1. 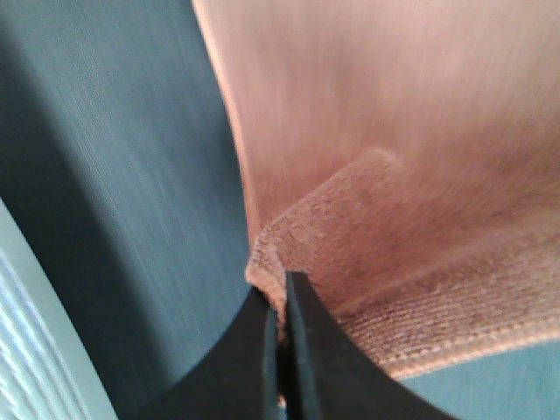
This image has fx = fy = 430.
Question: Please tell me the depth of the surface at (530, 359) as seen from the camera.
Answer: 0.256 m

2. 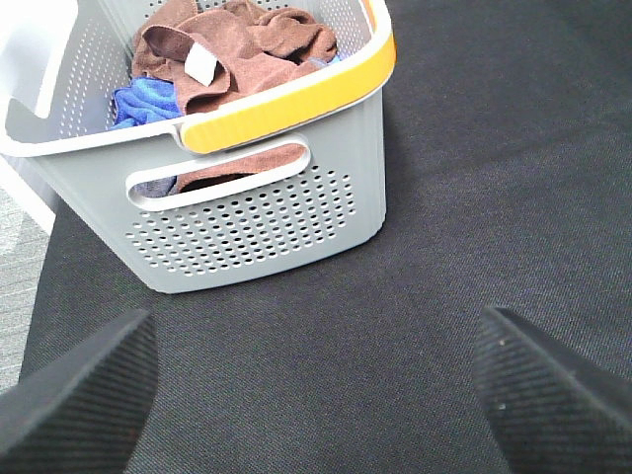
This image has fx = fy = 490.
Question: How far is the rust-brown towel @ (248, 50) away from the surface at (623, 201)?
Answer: 0.388 m

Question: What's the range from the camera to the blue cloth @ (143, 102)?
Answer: 0.490 m

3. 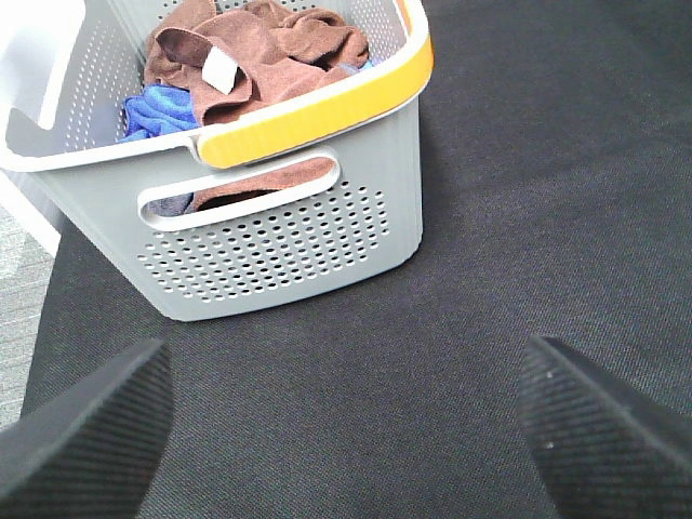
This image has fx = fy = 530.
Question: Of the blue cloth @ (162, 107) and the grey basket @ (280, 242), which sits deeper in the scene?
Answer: the blue cloth

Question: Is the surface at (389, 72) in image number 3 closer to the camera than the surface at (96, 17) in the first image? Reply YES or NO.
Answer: NO

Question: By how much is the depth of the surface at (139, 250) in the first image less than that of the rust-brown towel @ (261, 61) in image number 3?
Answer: 0.281 m

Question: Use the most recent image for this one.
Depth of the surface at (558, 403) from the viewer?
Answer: 0.102 m

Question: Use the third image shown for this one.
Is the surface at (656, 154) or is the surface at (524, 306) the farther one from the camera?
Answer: the surface at (656, 154)

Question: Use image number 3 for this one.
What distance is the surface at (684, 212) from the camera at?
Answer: 0.421 m

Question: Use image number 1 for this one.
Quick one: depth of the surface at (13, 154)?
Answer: 0.231 m

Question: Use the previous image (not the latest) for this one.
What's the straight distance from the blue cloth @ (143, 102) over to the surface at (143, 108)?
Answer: 0.006 m

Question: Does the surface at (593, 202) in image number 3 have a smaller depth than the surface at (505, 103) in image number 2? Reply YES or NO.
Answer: YES

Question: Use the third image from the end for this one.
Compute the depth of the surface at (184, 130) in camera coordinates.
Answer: 0.231 m

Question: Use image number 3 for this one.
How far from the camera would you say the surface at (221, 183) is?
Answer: 0.309 m

